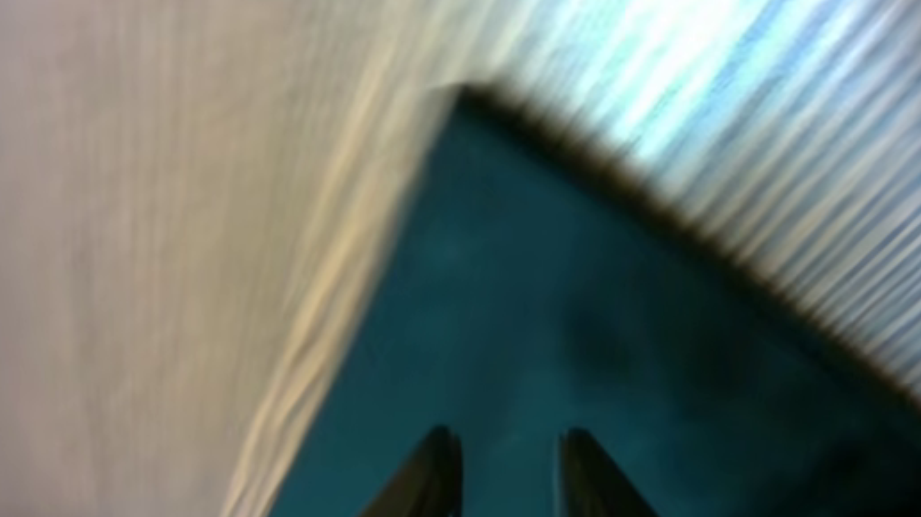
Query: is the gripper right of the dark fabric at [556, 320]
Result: No.
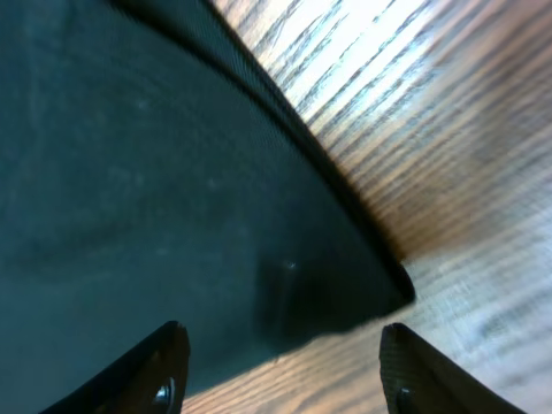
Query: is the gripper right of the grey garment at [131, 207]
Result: Yes.
